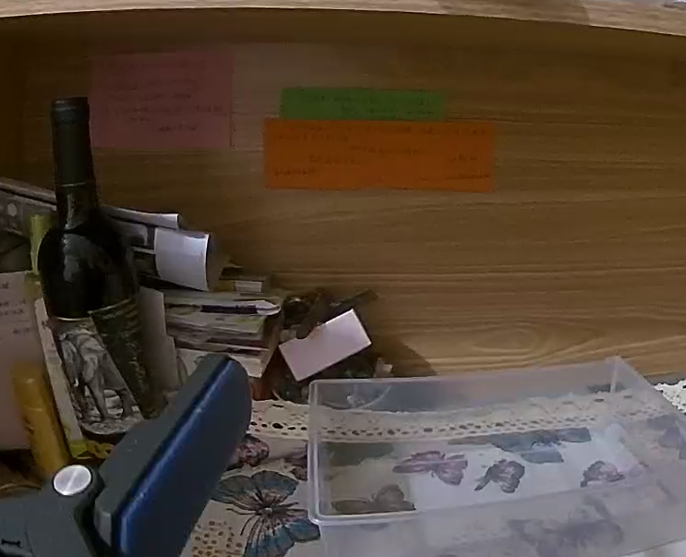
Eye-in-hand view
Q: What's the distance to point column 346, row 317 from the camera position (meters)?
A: ~0.472 meters
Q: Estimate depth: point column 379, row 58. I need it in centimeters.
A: ~46.6 centimeters
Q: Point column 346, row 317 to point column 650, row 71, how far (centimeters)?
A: ~36.3 centimeters
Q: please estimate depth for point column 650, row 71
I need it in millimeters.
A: ~452 millimeters
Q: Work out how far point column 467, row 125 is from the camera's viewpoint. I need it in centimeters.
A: ~48.1 centimeters
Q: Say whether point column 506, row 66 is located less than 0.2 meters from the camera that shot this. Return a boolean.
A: false
